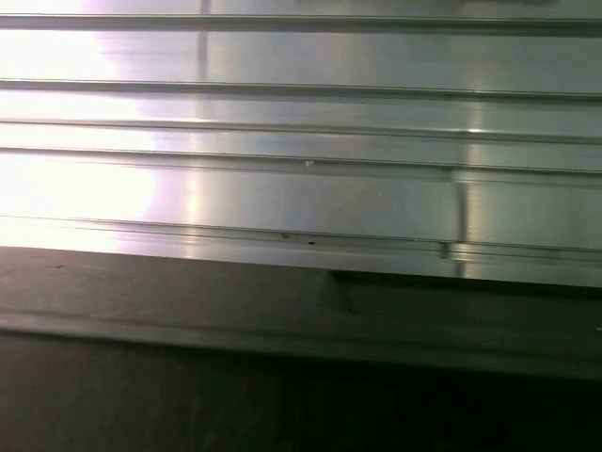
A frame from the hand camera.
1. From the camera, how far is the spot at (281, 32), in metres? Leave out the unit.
0.195
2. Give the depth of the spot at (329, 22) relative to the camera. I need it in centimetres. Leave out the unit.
19.2
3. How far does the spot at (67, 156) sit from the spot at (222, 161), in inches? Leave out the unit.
3.7
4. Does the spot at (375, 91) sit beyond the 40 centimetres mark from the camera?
nope
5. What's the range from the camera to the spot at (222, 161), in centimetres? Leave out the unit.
20.7
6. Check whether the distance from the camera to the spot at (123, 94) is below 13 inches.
yep
